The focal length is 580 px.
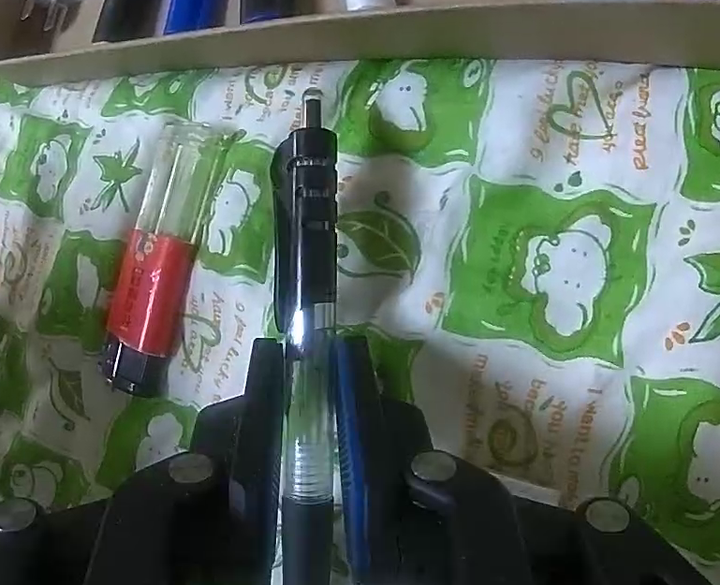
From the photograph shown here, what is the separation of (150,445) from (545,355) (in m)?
0.111

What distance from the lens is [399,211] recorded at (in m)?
0.138

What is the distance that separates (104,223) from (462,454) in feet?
0.421

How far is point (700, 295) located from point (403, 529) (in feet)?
0.253

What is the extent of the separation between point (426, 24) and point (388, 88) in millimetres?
30

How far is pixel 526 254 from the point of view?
0.125m

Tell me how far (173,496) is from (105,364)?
0.103m

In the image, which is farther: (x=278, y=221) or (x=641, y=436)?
(x=278, y=221)

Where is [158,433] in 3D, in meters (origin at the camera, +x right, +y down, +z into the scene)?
(-0.057, 0.042, 0.156)

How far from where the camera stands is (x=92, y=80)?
0.184 meters

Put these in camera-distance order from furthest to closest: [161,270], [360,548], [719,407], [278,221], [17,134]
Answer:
[17,134] > [161,270] > [278,221] > [719,407] > [360,548]

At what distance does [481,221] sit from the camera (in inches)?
5.12

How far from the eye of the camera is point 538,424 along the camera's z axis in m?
0.120

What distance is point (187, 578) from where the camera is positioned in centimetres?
6.8

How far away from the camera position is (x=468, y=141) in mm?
131

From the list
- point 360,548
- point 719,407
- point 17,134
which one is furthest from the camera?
point 17,134

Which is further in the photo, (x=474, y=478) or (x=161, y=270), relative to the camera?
(x=161, y=270)

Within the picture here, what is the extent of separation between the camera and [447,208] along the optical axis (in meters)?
0.133

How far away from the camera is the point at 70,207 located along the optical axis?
0.590 ft

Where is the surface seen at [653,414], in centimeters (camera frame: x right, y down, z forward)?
(6.1, 2.7, 10.7)

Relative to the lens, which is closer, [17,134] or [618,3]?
[618,3]

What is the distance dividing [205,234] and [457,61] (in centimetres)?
8.2

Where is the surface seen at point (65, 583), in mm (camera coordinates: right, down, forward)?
(-39, 42, 64)
